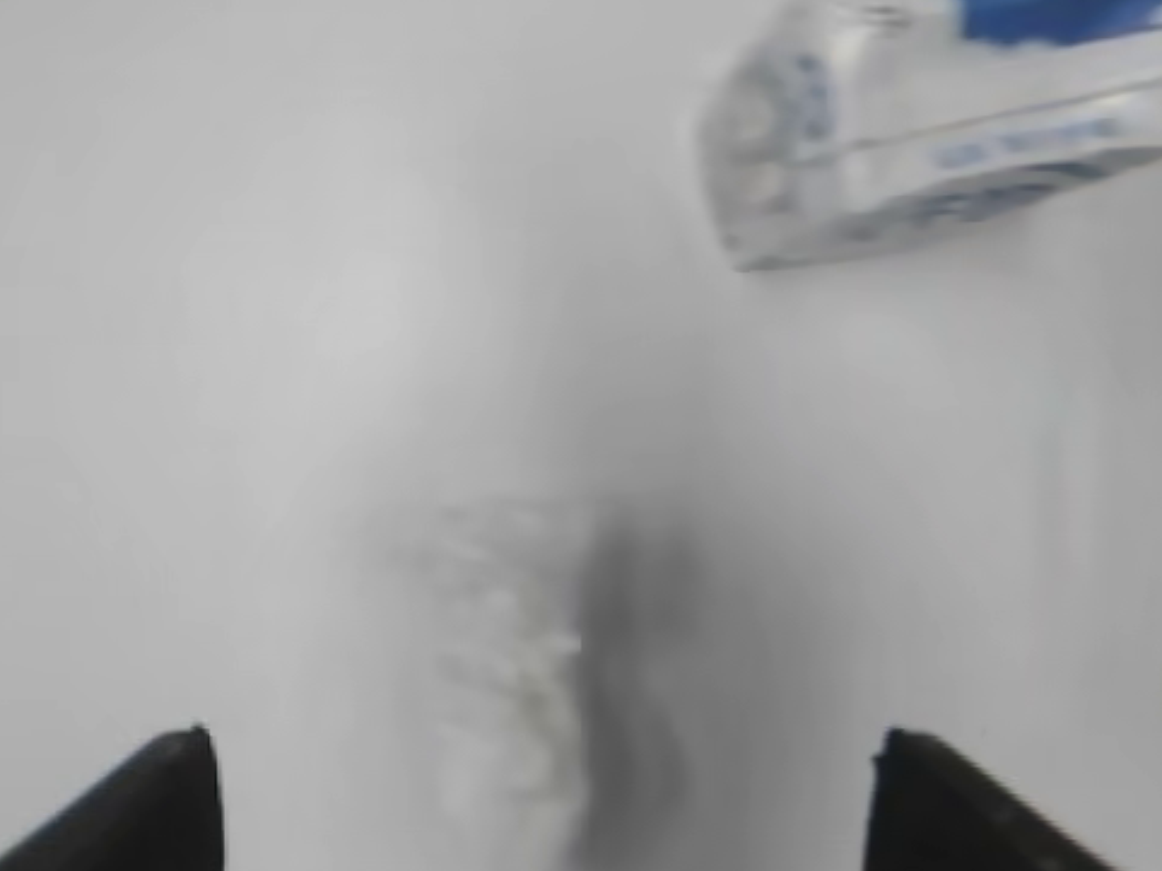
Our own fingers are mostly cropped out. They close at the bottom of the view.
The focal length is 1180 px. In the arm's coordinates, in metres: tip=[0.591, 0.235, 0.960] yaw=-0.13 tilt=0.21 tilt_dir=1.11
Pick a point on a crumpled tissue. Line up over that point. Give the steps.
Crumpled tissue: at (507, 691)
Where the gripper would land: (481, 515)
Offset right in the image ≈ 0.007 m
Offset up in the image ≈ -0.047 m
Image right, in the arm's axes = (cos(yaw), sin(yaw)) = (cos(-0.13), sin(-0.13)) = (0.992, -0.130)
Image up, in the arm's axes = (-sin(yaw), cos(yaw)) = (0.130, 0.992)
Move = offset right × image right + offset up × image up = 0.007 × (0.992, -0.130) + (-0.047) × (0.130, 0.992) = (0.001, -0.048) m
Target = tip + move = (0.591, 0.235) + (0.001, -0.048) = (0.592, 0.187) m
Length of the move = √(0.001² + (-0.048)²) = 0.048 m
Lined up before the move (within 0.02 m)? 0.048 ≥ 0.02, so no
